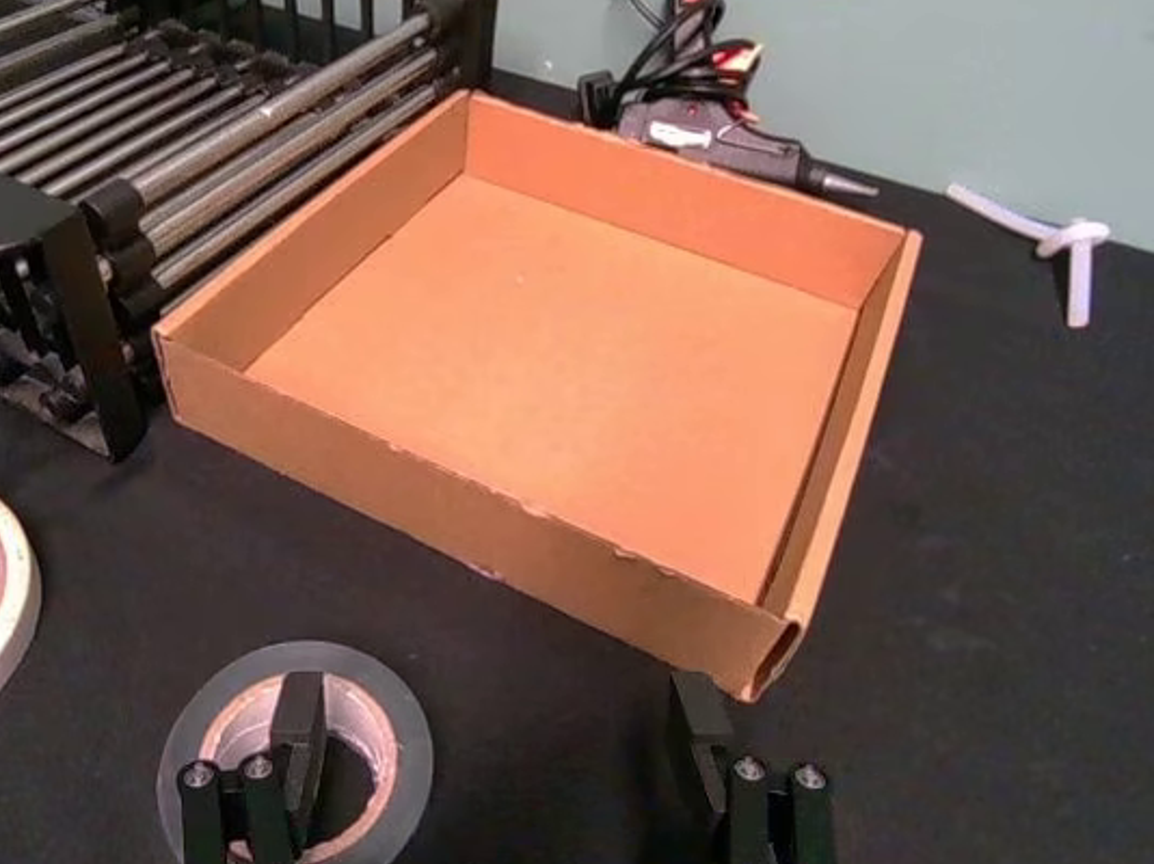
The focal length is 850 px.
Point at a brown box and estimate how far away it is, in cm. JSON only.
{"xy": [580, 355], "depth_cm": 31.8}
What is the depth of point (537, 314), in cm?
33.2
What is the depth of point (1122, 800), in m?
0.215
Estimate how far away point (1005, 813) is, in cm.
21.1
